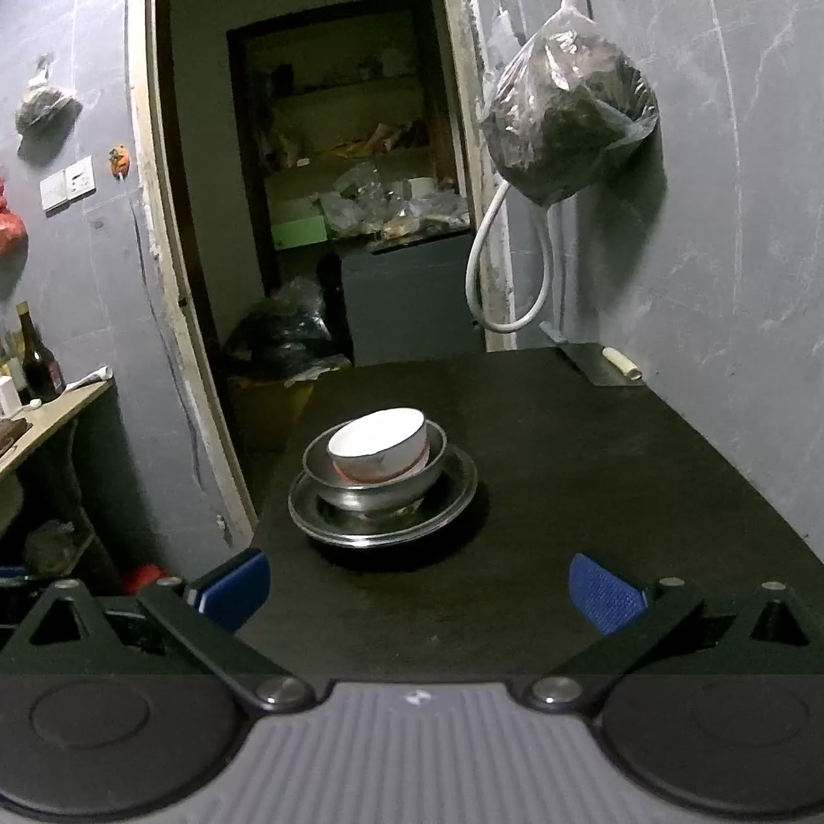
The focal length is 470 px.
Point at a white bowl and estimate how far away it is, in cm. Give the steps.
Pixel: (379, 440)
Edges: (334, 465), (426, 427)
Apparent size = √((426 - 334)² + (465 - 427)²) = 100 px
Actual size ≈ 8.0 cm
Depth = focal length · actual size / apparent size = 470 · 8.0 / 100 = 37.6 cm
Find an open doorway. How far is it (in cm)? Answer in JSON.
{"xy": [312, 222], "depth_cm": 184.6}
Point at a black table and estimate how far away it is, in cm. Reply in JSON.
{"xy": [636, 506], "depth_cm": 38.3}
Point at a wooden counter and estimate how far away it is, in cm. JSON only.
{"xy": [21, 448], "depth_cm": 66.6}
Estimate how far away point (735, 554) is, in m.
0.31
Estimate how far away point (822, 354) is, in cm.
27.5
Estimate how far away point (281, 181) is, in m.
1.83
